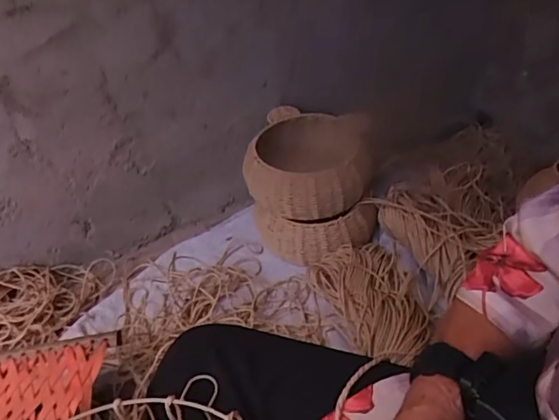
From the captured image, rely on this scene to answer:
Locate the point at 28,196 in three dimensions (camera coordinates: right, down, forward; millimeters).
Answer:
(-595, -33, 1150)

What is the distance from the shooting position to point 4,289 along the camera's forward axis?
47.50 inches

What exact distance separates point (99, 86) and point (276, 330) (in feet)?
2.27

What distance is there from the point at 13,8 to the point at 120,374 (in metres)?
0.76

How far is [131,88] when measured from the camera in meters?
1.15

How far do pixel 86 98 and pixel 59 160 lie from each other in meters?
0.16

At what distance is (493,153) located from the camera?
1557mm

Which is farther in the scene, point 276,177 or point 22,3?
point 276,177

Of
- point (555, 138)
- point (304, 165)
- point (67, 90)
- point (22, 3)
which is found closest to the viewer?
point (22, 3)

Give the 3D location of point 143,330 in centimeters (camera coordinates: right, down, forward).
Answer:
(-30.8, 27.2, 109.4)

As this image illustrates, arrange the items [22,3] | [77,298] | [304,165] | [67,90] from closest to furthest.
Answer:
[22,3]
[67,90]
[77,298]
[304,165]

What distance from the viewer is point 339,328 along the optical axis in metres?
1.08

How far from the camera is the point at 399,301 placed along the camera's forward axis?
102.6cm

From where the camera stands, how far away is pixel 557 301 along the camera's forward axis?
350 millimetres

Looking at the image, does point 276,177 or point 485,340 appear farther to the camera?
point 276,177

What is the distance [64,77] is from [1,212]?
35.3 cm

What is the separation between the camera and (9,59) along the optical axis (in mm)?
992

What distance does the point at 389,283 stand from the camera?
109.6 cm

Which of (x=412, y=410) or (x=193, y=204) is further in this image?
(x=193, y=204)

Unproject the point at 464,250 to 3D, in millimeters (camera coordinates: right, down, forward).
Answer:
(396, 87, 1037)

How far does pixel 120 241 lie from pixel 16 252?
255 millimetres

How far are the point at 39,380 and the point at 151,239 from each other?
0.59 meters

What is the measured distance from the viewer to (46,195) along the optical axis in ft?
3.84
